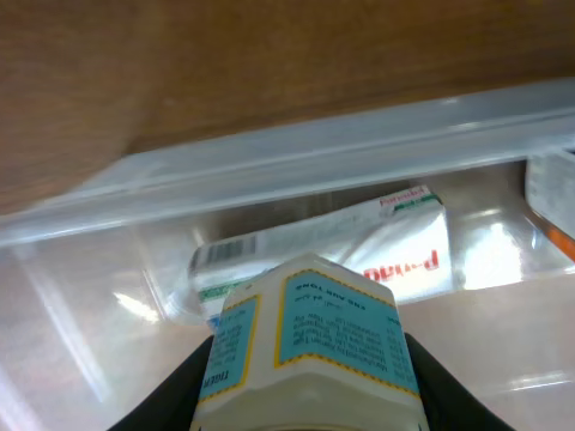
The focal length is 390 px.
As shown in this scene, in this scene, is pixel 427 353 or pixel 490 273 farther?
pixel 490 273

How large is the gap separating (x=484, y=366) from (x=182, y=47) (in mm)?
265

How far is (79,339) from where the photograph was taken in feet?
0.81

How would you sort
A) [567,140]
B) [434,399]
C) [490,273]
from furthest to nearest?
1. [490,273]
2. [567,140]
3. [434,399]

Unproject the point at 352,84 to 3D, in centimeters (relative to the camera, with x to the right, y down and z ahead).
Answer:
(3.1, -6.1, 18.0)

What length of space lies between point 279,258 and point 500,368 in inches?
7.24

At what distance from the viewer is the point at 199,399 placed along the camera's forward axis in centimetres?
7.1

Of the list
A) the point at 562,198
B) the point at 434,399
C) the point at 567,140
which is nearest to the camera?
the point at 434,399

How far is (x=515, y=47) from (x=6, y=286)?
29.7 cm

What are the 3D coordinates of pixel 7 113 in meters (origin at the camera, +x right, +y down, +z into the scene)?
(-0.132, -0.048, 0.191)

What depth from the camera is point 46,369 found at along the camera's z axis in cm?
25.9

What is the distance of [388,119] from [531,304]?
0.15 meters

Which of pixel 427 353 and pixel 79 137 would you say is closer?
pixel 427 353

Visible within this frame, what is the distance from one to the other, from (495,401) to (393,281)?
163 millimetres

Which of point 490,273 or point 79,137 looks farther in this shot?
point 490,273

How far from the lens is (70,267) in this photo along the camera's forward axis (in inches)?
8.91

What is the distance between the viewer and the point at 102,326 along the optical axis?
0.798 feet

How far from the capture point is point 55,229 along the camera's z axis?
0.339 ft

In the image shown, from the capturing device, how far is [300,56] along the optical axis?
0.18m

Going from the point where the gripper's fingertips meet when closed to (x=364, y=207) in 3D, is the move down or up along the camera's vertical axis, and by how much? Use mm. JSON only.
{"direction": "up", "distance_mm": 38}

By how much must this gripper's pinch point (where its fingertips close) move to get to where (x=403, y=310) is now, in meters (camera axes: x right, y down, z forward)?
(0.065, 0.024, 0.139)

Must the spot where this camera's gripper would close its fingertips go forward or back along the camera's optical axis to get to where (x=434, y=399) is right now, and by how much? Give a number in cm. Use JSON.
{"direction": "back", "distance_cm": 3.2}

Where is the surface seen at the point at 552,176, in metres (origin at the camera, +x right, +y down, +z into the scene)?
(0.116, -0.017, 0.161)

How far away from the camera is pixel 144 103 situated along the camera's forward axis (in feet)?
0.61

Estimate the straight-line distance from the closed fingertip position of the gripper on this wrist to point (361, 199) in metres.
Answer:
0.12

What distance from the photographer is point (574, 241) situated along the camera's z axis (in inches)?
6.06

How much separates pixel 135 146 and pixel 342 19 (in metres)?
0.11
